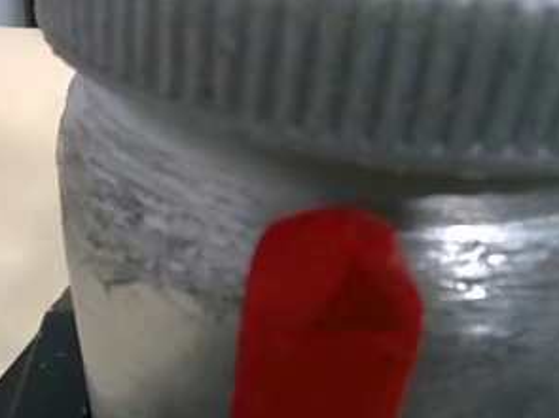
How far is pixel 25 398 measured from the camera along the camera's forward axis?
0.214 ft

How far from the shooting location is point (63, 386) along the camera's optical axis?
2.61 inches

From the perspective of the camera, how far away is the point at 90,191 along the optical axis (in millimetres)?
57

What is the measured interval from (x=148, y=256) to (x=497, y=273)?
0.082 ft

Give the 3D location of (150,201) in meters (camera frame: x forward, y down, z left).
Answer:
(0.055, -0.001, 0.010)

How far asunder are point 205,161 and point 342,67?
0.012 metres

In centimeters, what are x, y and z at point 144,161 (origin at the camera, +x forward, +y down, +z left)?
(5.5, -0.3, 1.0)

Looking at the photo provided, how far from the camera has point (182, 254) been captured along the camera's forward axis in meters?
0.055

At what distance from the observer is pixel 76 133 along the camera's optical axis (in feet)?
0.192

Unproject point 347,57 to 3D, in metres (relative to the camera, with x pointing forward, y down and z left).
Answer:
(0.051, -0.010, -0.004)

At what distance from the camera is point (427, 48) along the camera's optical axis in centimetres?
5.1

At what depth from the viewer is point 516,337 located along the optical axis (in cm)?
5.5

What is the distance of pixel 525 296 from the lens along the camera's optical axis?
5.5cm

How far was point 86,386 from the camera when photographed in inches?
2.62
